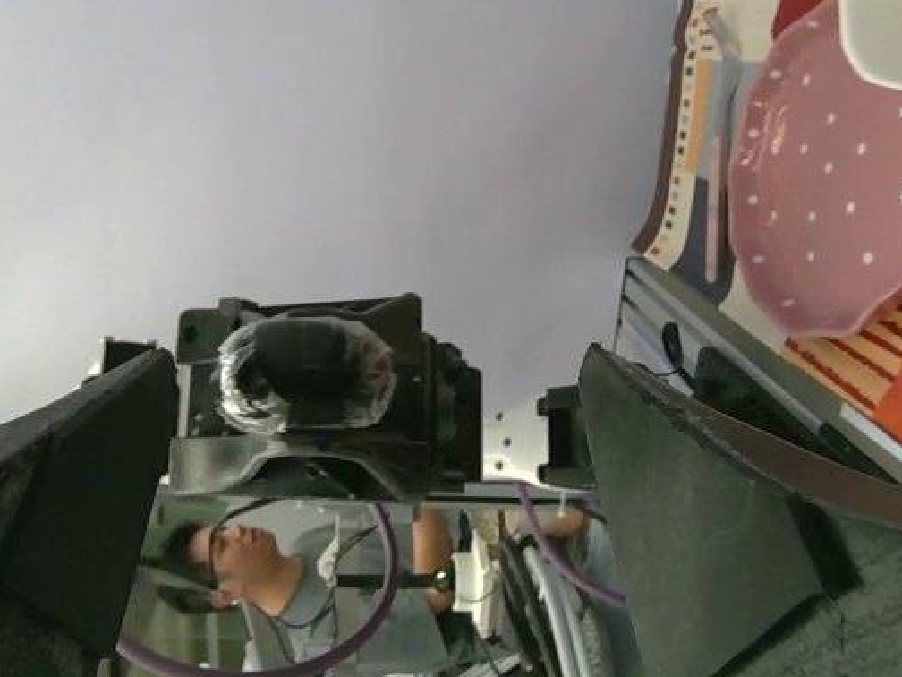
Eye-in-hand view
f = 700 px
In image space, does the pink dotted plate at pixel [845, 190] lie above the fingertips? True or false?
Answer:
true
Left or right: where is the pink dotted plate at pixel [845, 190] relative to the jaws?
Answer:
right
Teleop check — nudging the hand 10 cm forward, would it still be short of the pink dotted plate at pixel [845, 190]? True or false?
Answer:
true
